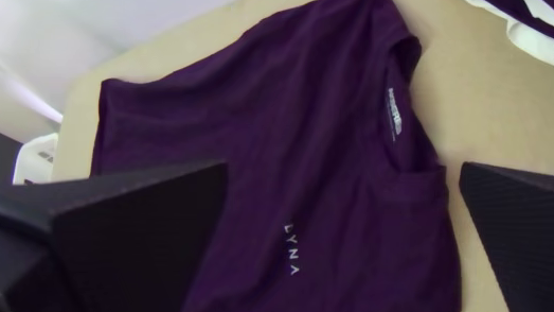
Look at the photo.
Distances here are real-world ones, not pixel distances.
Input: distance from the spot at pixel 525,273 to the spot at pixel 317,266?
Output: ~294 mm
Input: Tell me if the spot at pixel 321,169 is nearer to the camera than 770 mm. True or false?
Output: True
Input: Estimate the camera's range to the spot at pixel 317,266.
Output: ~349 mm
